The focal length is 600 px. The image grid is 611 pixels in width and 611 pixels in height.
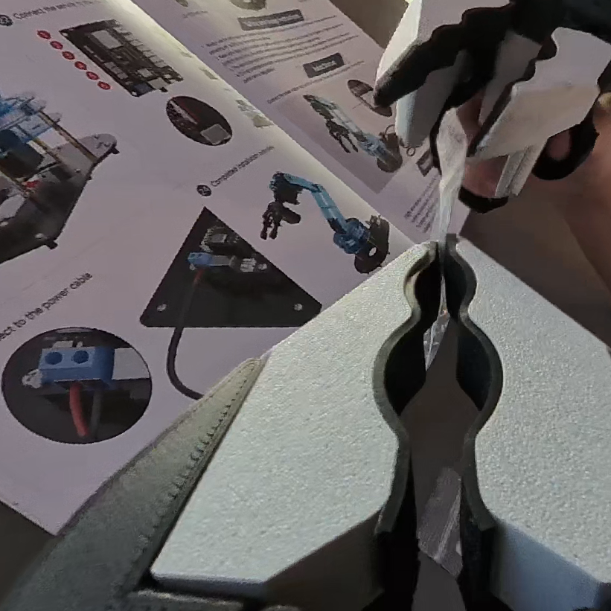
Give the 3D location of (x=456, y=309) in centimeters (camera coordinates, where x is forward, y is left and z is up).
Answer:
(12.5, -3.4, -0.1)

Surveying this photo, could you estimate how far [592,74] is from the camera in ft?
0.632

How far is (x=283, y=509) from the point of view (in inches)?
2.95

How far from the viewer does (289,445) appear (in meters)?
0.084

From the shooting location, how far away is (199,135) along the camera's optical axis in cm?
25.0

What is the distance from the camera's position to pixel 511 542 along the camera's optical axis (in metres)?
0.065

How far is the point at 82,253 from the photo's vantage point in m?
0.205

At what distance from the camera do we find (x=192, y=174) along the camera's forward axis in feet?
0.780

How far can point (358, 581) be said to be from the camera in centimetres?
7.2

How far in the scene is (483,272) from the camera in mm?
112
